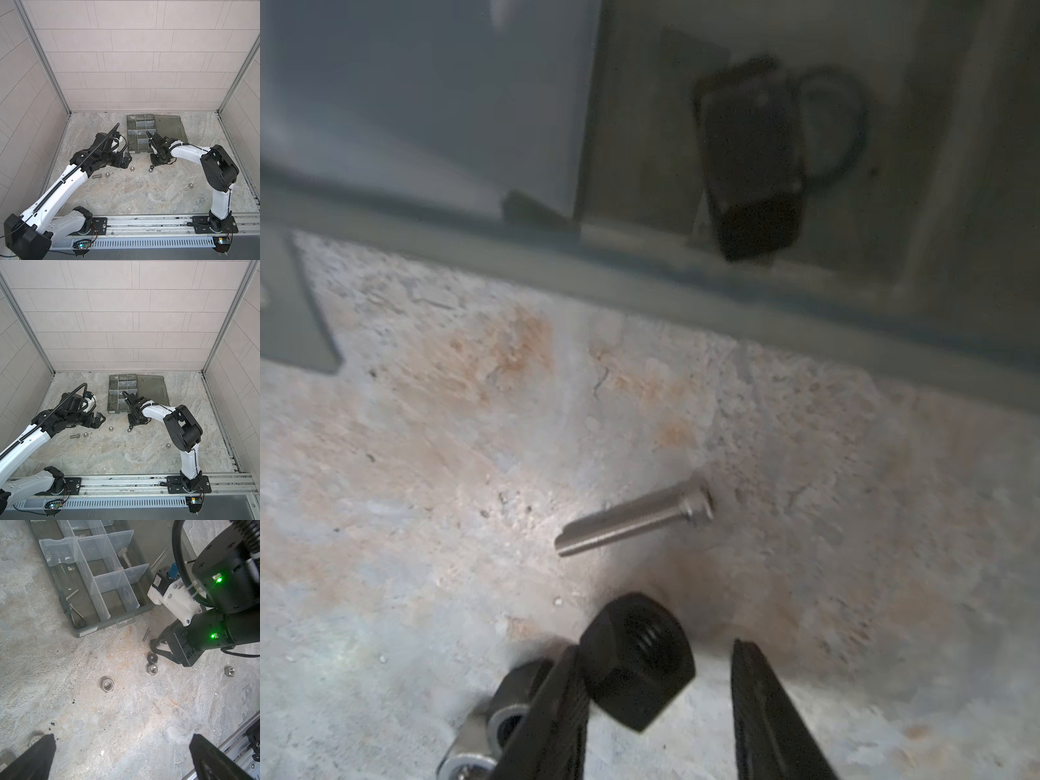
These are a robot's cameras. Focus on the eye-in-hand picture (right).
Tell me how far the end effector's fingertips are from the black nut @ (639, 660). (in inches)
0.4 in

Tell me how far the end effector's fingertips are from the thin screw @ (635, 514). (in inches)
1.2 in

